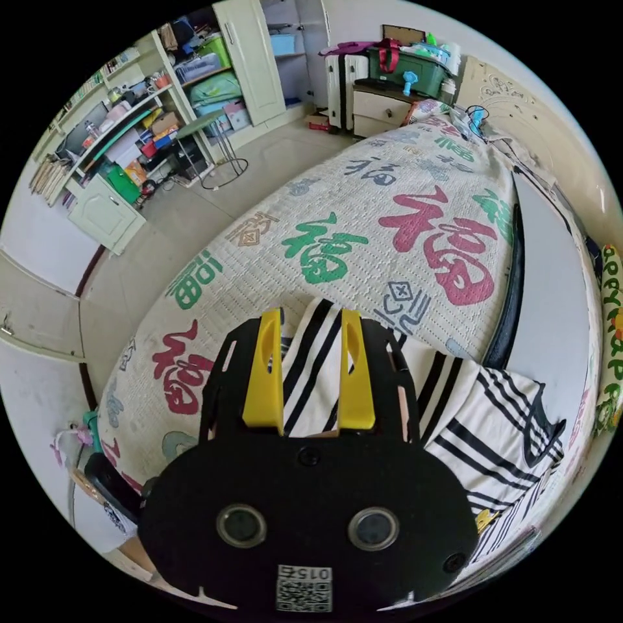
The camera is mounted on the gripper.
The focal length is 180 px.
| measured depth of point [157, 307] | 28.3 cm. |
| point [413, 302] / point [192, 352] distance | 34.2 cm. |
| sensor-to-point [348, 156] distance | 37.1 cm. |
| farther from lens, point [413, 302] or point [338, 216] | Point [338, 216]. |
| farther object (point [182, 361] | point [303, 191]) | Point [303, 191]. |
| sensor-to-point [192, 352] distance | 25.0 cm. |
